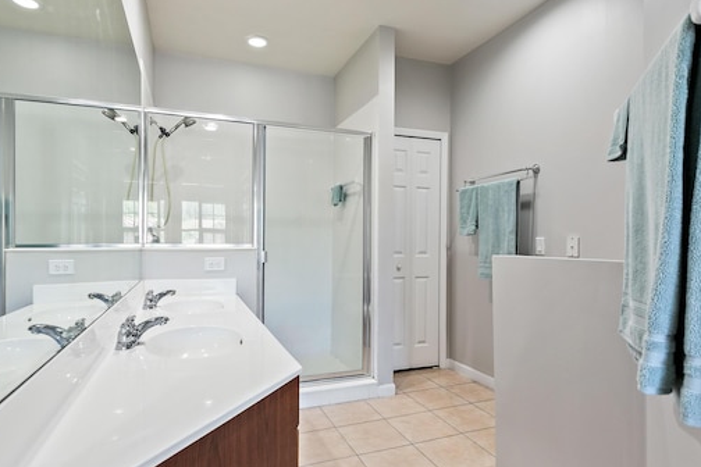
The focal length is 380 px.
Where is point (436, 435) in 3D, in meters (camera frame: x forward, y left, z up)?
(2.26, -0.50, -1.20)

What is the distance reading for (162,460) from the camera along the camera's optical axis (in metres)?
0.60

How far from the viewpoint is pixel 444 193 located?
11.3 feet

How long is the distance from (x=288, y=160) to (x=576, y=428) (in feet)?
9.05

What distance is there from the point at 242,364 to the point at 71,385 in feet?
1.24

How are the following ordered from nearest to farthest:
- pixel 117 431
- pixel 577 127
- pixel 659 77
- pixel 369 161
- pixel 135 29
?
pixel 117 431
pixel 659 77
pixel 135 29
pixel 577 127
pixel 369 161

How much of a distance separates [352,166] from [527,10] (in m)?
1.59

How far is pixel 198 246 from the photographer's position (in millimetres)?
2499

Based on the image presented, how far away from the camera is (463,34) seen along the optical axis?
298cm

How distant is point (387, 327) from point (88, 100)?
2321 mm

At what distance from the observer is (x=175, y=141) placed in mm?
2884

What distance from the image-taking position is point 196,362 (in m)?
1.03

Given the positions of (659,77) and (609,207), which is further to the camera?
(609,207)

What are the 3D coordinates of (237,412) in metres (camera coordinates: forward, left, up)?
(0.74, 0.23, -0.36)

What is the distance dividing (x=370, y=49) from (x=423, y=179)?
1146 millimetres

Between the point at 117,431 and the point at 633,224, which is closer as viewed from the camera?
the point at 117,431

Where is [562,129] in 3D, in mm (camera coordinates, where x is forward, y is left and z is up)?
(2463, -1308, 638)

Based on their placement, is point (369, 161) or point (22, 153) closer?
point (22, 153)

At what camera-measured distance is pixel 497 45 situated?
3.00 m

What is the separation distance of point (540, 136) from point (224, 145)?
2.33 metres

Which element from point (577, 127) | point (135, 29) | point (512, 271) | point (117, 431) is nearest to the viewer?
point (117, 431)

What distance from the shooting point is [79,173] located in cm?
105

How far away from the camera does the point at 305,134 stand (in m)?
3.38
